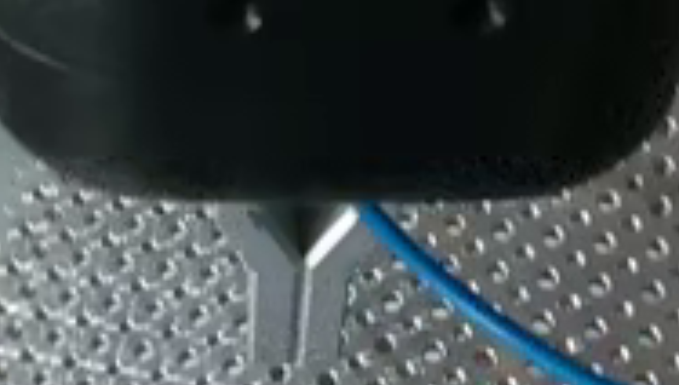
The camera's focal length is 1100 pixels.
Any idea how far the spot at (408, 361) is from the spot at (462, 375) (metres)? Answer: roughly 0.022 metres
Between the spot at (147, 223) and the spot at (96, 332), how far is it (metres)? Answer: roughly 0.058 metres
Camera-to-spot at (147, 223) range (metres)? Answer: roughly 0.490 metres
